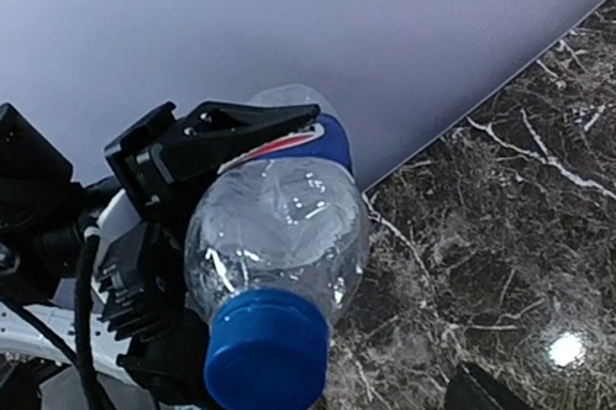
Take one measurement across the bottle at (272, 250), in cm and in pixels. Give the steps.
Actual span ≈ 5.7 cm
Edges: (189, 224), (359, 279)
Apparent span = √((359 - 189)² + (279 - 224)²) = 179 px
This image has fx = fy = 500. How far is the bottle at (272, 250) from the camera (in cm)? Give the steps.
Depth = focal length × actual span / apparent span = 500 × 5.7 / 179 = 15.9 cm
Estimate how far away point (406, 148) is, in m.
0.638
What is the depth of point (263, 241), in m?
0.145
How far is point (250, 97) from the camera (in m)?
0.572
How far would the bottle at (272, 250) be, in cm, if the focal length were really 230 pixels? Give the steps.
Depth = focal length × actual span / apparent span = 230 × 5.7 / 179 = 7.3 cm
